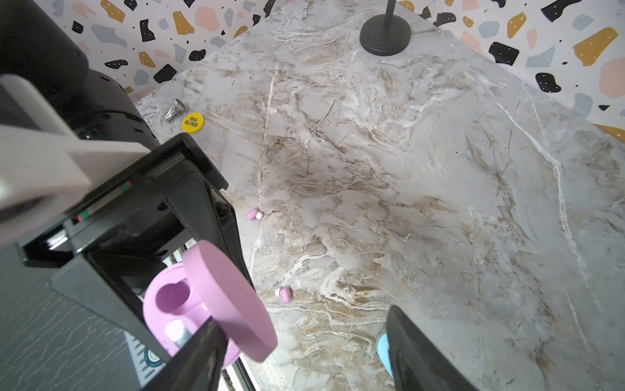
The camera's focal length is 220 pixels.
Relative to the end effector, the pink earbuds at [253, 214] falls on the left.
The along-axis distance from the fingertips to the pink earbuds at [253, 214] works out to 27cm.
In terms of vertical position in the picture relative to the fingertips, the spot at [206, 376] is further down.
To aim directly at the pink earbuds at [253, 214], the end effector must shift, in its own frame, down.
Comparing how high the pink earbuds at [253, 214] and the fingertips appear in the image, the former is higher.
